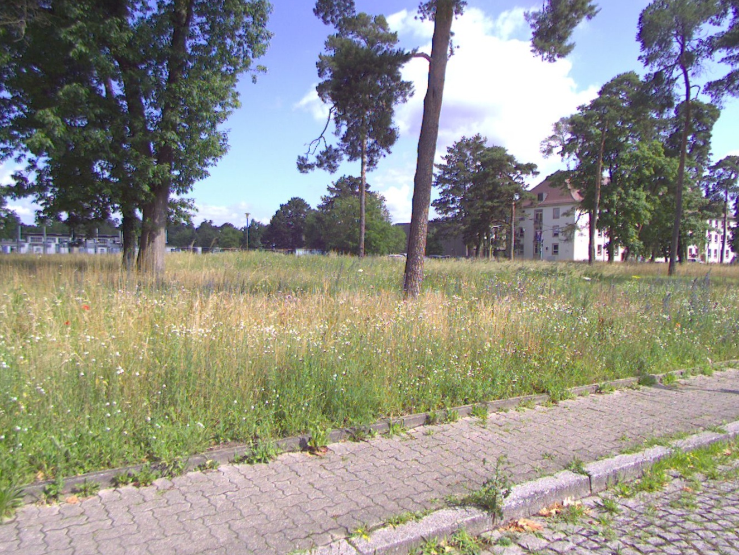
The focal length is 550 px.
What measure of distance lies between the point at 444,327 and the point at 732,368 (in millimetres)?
4029

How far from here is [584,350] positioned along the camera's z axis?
273 inches

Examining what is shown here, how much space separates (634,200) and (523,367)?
6323 centimetres

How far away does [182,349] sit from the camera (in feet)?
14.9

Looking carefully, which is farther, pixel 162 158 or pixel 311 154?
pixel 162 158

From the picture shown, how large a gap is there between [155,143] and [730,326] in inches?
898

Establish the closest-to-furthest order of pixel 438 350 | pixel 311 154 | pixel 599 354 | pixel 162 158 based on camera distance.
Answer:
1. pixel 438 350
2. pixel 599 354
3. pixel 311 154
4. pixel 162 158

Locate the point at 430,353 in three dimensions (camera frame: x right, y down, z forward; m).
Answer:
(0.62, 0.76, 5.81)

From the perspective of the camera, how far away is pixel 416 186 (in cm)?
1581

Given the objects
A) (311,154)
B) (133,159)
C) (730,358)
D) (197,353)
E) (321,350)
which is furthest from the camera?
(133,159)

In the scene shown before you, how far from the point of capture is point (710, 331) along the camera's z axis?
8.69 metres

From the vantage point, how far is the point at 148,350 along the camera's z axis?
14.2ft

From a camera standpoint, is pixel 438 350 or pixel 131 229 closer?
pixel 438 350

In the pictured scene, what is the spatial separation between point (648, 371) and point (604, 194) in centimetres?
6127

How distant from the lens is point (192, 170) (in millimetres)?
24332

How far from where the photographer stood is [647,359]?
7336 mm

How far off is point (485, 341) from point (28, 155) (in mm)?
23030

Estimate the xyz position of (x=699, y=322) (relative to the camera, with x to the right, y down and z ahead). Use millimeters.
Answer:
(5073, 666, 9057)

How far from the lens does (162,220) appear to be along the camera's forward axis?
25.1 m

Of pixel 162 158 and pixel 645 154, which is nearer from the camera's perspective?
pixel 162 158

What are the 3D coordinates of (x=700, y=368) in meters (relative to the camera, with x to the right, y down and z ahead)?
(4.29, 1.14, 7.65)

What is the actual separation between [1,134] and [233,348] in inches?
868

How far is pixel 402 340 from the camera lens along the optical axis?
5.81 metres
